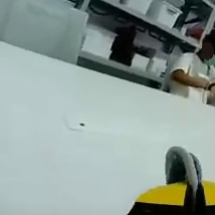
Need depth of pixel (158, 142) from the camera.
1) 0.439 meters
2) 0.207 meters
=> 1)
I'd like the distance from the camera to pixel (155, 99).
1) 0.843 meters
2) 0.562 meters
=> 1)
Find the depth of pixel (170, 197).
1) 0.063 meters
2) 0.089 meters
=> 2)
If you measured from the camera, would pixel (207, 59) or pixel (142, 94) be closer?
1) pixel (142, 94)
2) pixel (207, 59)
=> 1)
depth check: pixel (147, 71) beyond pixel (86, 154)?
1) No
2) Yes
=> 2)
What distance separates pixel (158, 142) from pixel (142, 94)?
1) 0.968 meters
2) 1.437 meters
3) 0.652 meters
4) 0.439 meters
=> 4)
